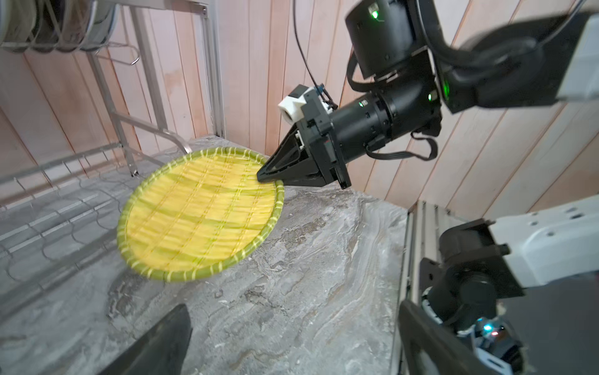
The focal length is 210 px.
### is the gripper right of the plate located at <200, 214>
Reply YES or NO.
YES.

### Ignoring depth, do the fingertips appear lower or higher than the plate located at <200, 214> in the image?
Lower.

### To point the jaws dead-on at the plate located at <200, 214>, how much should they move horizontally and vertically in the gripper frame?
102 mm to the left, 37 mm down.

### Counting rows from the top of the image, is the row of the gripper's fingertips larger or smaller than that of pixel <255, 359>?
Smaller.

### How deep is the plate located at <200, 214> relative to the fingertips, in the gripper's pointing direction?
132 mm.

